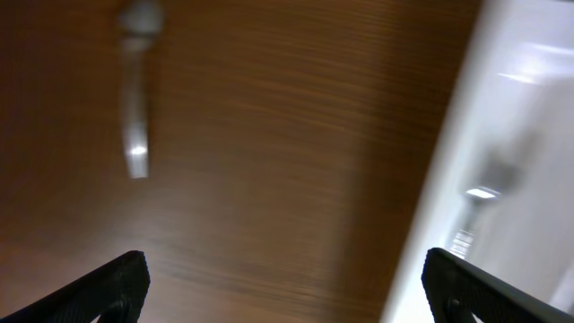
Operator: Quick one: is the metal spoon at x=142, y=14 leftward of the tool tip?
1. Yes
2. No
Robot: 1
Operator: Estimate the camera's range to the metal spoon at x=142, y=14.
1. 12 cm
2. 20 cm
Robot: 2
Operator: I'm the arm. In my wrist camera, how far is the metal spoon at x=142, y=14 above or below where I'm pointing?
1. down 8 cm
2. up 8 cm
Robot: 2
